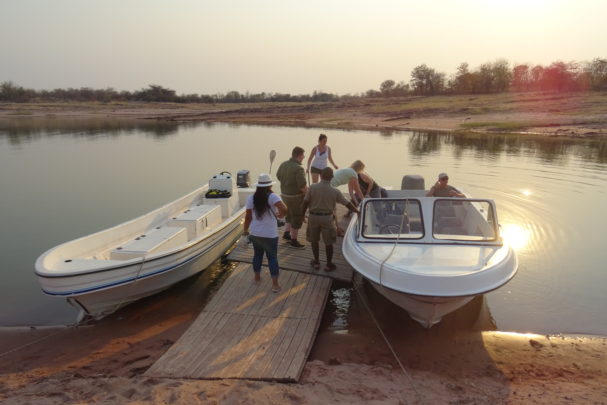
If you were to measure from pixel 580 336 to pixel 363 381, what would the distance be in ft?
11.8

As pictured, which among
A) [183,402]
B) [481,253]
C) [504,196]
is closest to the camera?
[183,402]

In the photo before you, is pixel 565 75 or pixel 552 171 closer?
pixel 552 171

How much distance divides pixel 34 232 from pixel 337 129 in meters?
32.0

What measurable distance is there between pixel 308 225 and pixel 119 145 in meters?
25.3

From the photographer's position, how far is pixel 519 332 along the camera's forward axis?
18.3ft

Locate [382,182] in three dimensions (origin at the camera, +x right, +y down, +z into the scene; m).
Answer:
(3.19, -0.79, 15.27)

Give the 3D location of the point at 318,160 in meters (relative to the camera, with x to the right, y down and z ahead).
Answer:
(0.34, -0.97, 8.77)

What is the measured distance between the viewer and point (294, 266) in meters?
6.77

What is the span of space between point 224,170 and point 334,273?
42.0 feet

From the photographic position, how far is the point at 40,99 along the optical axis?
75938 millimetres

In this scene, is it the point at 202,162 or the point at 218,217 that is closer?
the point at 218,217

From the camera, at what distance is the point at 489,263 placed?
15.9 ft

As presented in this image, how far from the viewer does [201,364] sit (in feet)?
13.7

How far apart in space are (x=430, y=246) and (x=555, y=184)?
41.1 ft

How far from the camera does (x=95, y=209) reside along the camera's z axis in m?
11.9

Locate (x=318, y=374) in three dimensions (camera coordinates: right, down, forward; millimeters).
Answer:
(167, 1895, 4164)

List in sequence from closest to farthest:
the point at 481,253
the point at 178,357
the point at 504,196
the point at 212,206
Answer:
the point at 178,357 < the point at 481,253 < the point at 212,206 < the point at 504,196

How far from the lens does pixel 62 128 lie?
4044cm

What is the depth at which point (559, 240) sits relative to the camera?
30.3 feet

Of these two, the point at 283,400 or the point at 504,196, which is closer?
the point at 283,400

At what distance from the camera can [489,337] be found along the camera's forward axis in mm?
5359

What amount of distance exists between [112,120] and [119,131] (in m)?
20.3
